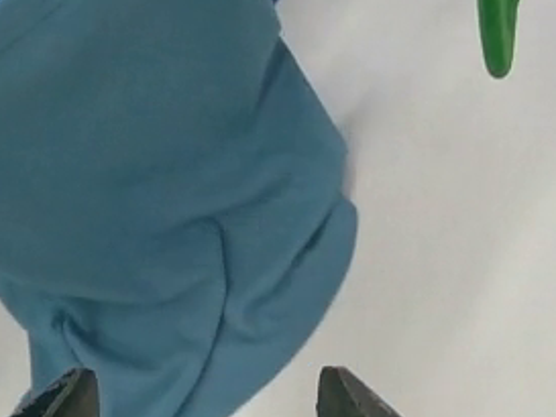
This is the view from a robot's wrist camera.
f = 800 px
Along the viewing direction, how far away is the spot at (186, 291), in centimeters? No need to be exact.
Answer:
About 55 centimeters.
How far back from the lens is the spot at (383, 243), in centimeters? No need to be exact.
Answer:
58 centimeters or so.
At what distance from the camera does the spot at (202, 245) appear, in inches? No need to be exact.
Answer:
About 22 inches from the camera.
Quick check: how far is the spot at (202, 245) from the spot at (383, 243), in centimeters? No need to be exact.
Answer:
~13 centimeters
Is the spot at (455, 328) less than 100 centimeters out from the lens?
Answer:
Yes.
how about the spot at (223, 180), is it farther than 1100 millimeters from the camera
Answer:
No.
